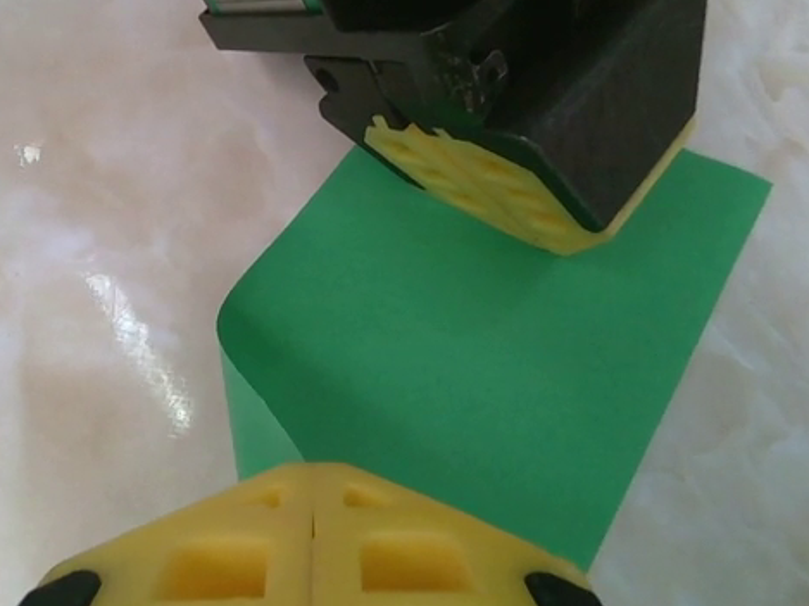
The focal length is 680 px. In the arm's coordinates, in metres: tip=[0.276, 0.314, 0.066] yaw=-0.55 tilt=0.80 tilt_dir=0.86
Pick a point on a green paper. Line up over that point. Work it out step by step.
Green paper: pixel (409, 346)
Spot straight below the gripper: (273, 491)
Error right in the image ≈ 0.031 m
Error up in the image ≈ 0.032 m
Image right, in the arm's axes = (cos(yaw), sin(yaw)) = (cos(-0.55), sin(-0.55)) = (0.853, -0.523)
Image up, in the arm's axes = (-sin(yaw), cos(yaw)) = (0.523, 0.853)
Move = error right × image right + error up × image up = 0.031 × (0.853, -0.523) + 0.032 × (0.523, 0.853) = (0.043, 0.011) m
New position = tip + move = (0.276, 0.314) + (0.043, 0.011) = (0.319, 0.325) m
Length of the move = √(0.043² + 0.011²) = 0.044 m
Lined up to begin with (within 0.02 m)? 0.044 ≥ 0.02, so no
